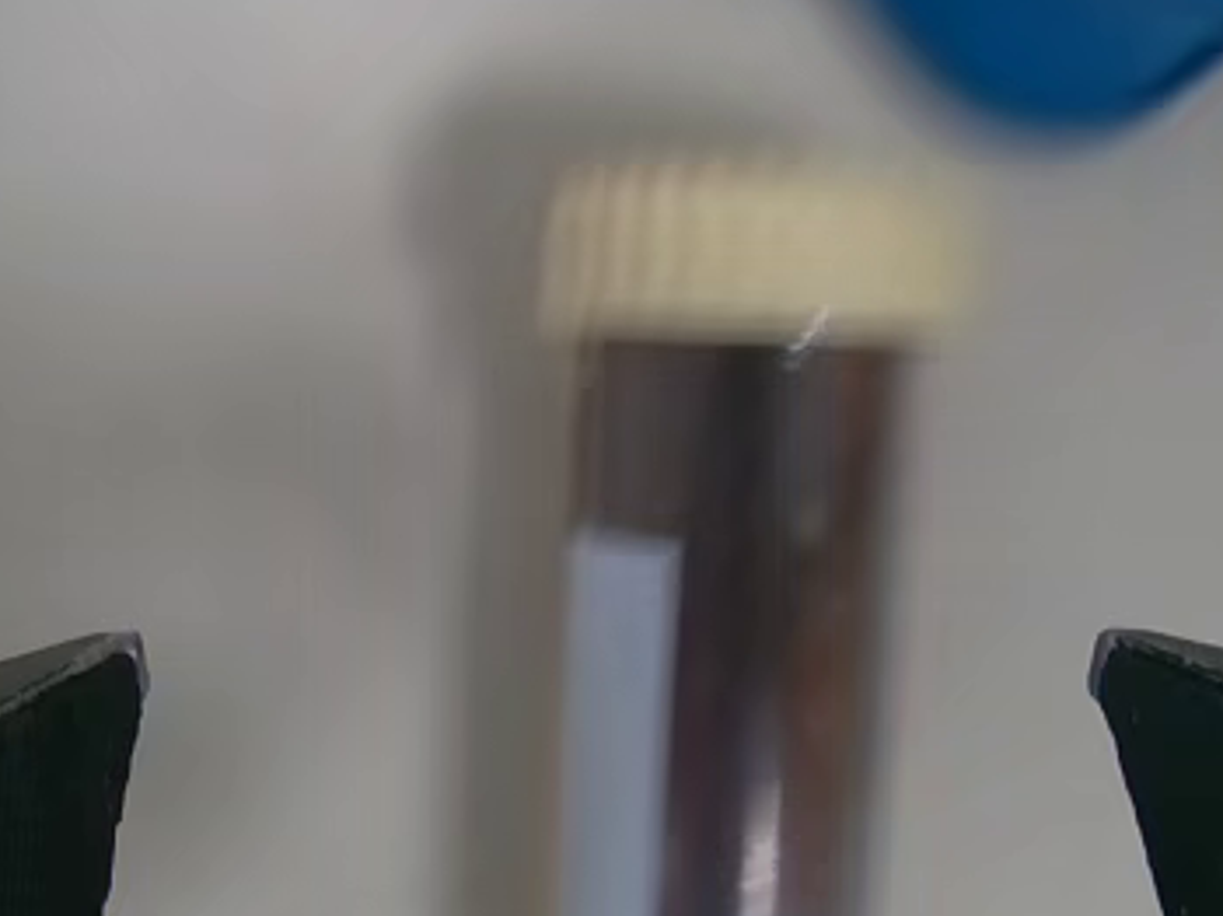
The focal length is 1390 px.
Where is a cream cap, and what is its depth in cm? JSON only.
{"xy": [683, 249], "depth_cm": 10.7}
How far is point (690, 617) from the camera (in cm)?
11.2
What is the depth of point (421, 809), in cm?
13.8
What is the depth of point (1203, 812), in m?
0.087
